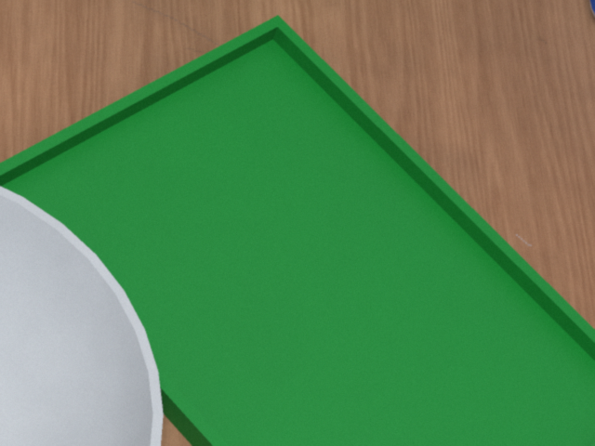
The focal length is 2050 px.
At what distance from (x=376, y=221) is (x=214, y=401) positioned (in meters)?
0.099

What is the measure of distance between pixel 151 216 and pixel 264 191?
43mm

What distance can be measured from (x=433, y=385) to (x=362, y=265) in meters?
0.051

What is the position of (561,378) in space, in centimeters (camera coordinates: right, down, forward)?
(8.9, 5.3, 69.2)

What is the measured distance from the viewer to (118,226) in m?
0.684

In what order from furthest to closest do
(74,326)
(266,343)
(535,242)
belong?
(535,242) → (266,343) → (74,326)

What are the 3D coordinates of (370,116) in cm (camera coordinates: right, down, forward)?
(2.6, -3.8, 73.1)

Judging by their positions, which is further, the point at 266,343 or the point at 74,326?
the point at 266,343

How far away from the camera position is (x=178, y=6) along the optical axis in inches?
29.67

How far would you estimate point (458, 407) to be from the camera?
0.674m

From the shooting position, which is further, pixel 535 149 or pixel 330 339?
pixel 535 149

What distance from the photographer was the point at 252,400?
656 millimetres

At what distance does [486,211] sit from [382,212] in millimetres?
41

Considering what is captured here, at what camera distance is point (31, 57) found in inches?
28.44

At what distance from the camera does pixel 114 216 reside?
0.686 m

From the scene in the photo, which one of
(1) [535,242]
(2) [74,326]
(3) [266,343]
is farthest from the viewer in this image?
(1) [535,242]

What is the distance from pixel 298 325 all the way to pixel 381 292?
0.034 metres

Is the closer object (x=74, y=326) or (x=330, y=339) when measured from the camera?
(x=74, y=326)

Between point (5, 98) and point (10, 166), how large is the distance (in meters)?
0.039

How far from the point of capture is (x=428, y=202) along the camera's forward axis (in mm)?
723

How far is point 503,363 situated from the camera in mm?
690

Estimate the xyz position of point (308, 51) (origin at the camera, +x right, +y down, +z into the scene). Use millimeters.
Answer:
(4, -62, 742)

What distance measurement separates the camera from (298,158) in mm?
721
